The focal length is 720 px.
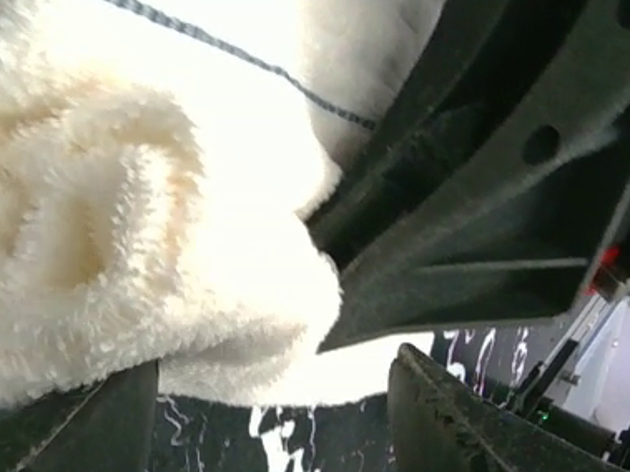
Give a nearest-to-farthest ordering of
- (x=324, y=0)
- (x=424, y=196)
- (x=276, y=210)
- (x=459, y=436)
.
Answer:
(x=459, y=436) < (x=276, y=210) < (x=324, y=0) < (x=424, y=196)

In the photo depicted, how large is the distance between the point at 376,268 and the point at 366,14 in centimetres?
6.6

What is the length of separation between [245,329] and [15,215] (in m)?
0.05

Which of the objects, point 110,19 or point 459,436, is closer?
point 459,436

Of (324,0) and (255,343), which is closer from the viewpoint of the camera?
(255,343)

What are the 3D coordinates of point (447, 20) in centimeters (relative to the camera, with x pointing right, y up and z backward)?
(3.3, 5.4, -18.5)

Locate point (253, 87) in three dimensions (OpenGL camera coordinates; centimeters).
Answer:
(-1.4, 3.3, -16.0)

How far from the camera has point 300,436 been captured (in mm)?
272

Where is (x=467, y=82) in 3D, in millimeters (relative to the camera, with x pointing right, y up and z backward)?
(38, 38, -183)

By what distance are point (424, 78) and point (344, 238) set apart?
4.6 cm

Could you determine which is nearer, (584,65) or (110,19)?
(110,19)

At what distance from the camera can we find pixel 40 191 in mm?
123

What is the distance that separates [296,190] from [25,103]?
0.247 ft

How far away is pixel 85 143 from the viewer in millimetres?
125

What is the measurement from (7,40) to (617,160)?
0.435 ft

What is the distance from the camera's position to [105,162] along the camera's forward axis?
0.12 m

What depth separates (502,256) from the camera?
18.9cm

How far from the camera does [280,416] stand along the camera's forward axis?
255 millimetres

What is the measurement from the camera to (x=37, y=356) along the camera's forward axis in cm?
12.3

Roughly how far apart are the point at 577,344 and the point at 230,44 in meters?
0.57

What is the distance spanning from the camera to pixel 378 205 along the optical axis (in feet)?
0.63

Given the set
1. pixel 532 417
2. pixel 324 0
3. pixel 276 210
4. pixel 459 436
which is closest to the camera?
pixel 459 436

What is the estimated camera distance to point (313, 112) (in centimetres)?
18.3
